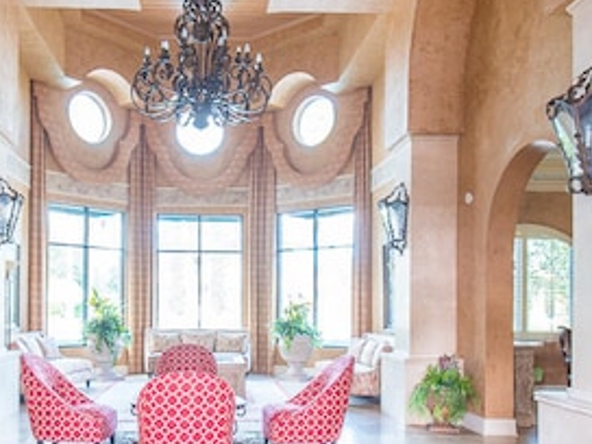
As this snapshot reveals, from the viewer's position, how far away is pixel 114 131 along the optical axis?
1228cm

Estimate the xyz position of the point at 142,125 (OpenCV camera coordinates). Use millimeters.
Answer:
(-3120, -1872, 12672)

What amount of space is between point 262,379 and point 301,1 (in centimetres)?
674

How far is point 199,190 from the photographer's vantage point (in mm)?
12914

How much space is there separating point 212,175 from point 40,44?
14.7 feet

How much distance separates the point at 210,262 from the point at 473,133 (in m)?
7.15

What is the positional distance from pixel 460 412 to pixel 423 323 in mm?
1139

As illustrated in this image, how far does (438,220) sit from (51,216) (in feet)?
24.6

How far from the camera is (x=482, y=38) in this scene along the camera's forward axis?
7.40 meters

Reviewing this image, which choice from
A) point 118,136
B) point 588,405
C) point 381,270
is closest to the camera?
point 588,405

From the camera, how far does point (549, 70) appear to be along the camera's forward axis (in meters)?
5.83

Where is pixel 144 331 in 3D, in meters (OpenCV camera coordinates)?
(-3.08, 2.23, 12.22)

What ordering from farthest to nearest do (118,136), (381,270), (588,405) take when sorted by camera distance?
(118,136), (381,270), (588,405)

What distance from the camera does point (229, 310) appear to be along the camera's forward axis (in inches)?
521

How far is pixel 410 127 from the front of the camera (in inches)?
310

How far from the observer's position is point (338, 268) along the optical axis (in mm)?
12751

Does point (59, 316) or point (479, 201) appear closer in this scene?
point (479, 201)

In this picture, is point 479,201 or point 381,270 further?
point 381,270

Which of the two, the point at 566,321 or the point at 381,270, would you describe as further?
the point at 566,321

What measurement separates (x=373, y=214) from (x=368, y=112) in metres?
1.77

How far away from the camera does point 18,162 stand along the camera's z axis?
821cm

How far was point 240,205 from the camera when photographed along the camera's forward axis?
13.3m

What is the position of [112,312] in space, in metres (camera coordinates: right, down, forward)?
(-3.50, 1.72, 11.43)
